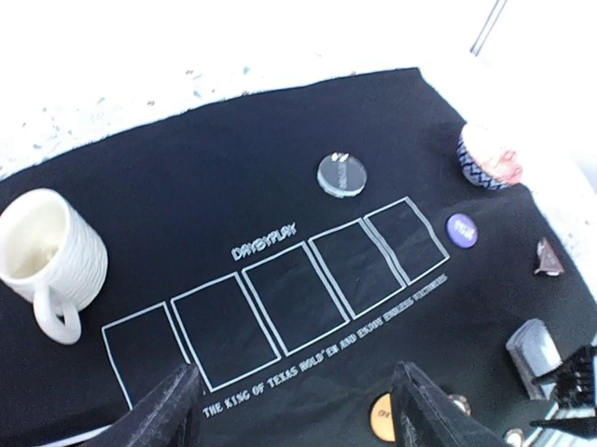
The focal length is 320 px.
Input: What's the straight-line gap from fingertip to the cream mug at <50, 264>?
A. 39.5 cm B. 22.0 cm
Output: B
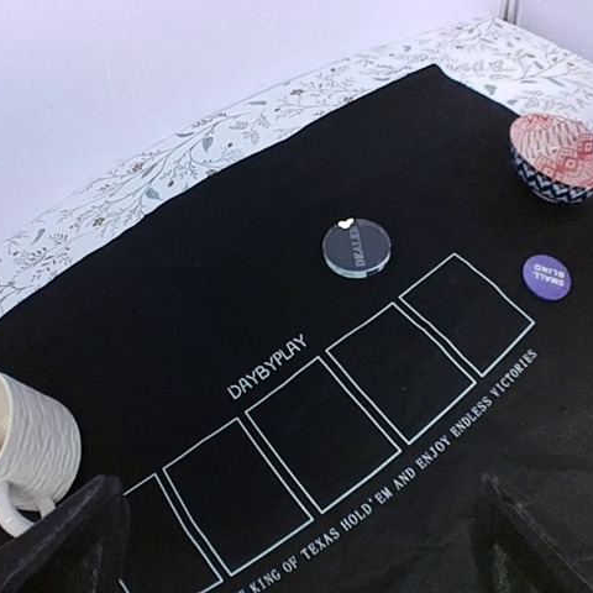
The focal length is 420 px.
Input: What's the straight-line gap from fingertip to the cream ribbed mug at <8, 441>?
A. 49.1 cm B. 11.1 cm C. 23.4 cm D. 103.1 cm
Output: C
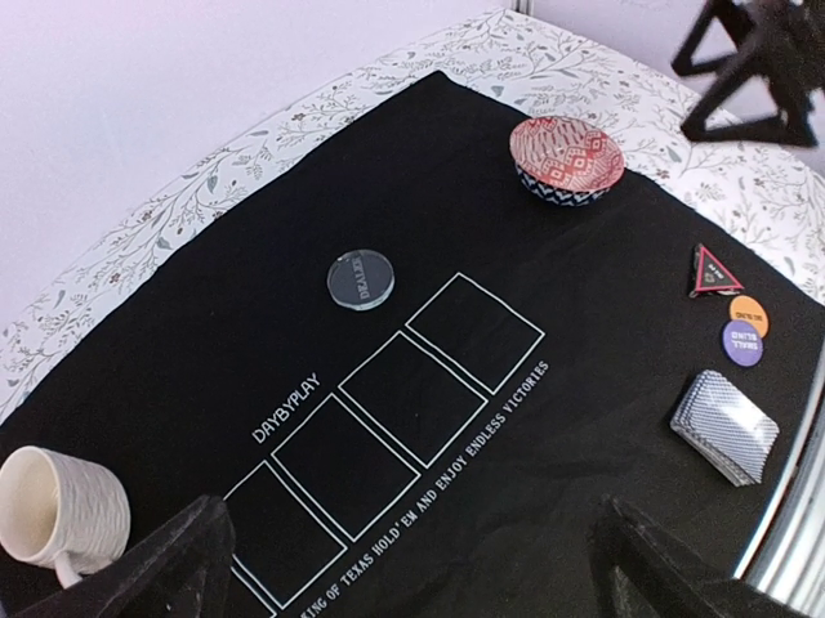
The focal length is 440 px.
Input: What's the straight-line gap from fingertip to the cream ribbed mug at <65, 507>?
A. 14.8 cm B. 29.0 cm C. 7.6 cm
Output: B
